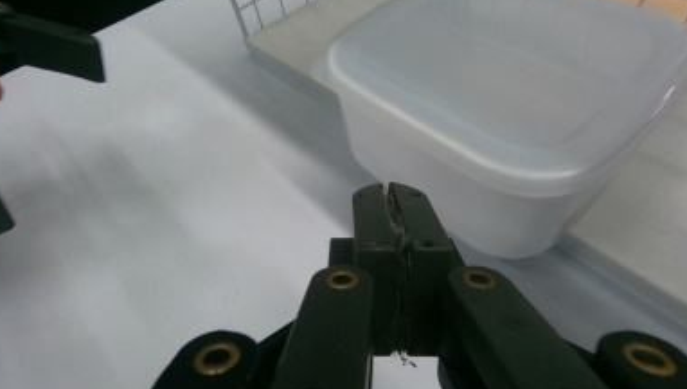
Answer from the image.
**Estimate how far the spot at pixel (407, 339) lies from the spot at pixel (312, 209) in the physical scene.**
14.8 centimetres

**which of the spot at pixel (312, 209) and the spot at pixel (407, 339) does the camera see from farther away**
the spot at pixel (312, 209)

**If you stretched a string from the spot at pixel (209, 69) straight to the spot at pixel (648, 317), how long would it be?**
32.8 centimetres

**From this vantage point, how far off is the spot at pixel (117, 305)?**
20.6 centimetres

